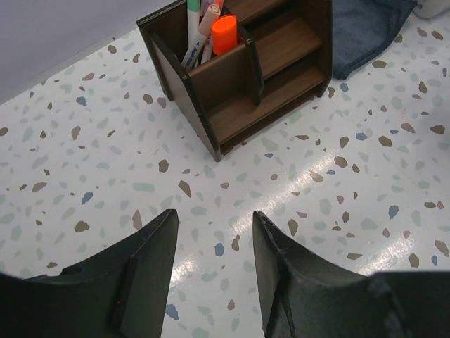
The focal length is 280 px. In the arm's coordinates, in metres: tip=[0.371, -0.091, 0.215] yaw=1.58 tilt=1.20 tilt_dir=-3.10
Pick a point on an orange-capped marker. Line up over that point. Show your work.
Orange-capped marker: at (223, 31)
Spot straight below the gripper: (233, 249)
Error right in the image ≈ 0.000 m
Error up in the image ≈ 0.186 m
Image right, in the arm's axes = (cos(yaw), sin(yaw)) = (cos(1.58), sin(1.58)) = (-0.009, 1.000)
Image up, in the arm's axes = (-sin(yaw), cos(yaw)) = (-1.000, -0.009)
Move = error right · image right + error up · image up = 0.000 · (-0.009, 1.000) + 0.186 · (-1.000, -0.009) = (-0.186, -0.002) m
Target = tip + move = (0.371, -0.091) + (-0.186, -0.002) = (0.185, -0.093) m
Length of the move = √((-0.186)² + (-0.002)²) = 0.186 m
Lined up before moving (within 0.02 m)? 0.186 ≥ 0.02, so no
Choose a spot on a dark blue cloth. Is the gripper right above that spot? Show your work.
Dark blue cloth: at (366, 24)
Spot straight below the gripper: (233, 249)
Error right in the image ≈ 0.214 m
Error up in the image ≈ 0.339 m
Image right, in the arm's axes = (cos(yaw), sin(yaw)) = (cos(1.58), sin(1.58)) = (-0.009, 1.000)
Image up, in the arm's axes = (-sin(yaw), cos(yaw)) = (-1.000, -0.009)
Move = error right · image right + error up · image up = 0.214 · (-0.009, 1.000) + 0.339 · (-1.000, -0.009) = (-0.341, 0.211) m
Target = tip + move = (0.371, -0.091) + (-0.341, 0.211) = (0.030, 0.120) m
Length of the move = √((-0.341)² + 0.211²) = 0.401 m
Lined up (within 0.02 m)? 0.401 ≥ 0.02, so no
